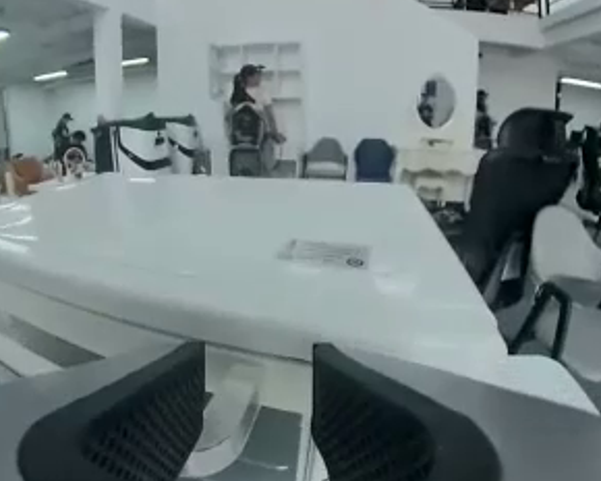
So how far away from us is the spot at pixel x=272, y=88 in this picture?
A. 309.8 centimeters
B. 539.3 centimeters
A. 309.8 centimeters
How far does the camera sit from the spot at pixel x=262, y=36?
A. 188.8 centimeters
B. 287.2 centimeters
B. 287.2 centimeters
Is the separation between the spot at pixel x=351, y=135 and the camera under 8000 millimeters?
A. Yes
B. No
A. Yes
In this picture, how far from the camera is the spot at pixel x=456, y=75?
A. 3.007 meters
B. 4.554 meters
A. 3.007 meters
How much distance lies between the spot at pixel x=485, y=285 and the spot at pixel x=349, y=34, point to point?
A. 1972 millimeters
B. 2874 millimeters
B. 2874 millimeters
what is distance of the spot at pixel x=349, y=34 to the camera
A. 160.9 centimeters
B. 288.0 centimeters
B. 288.0 centimeters
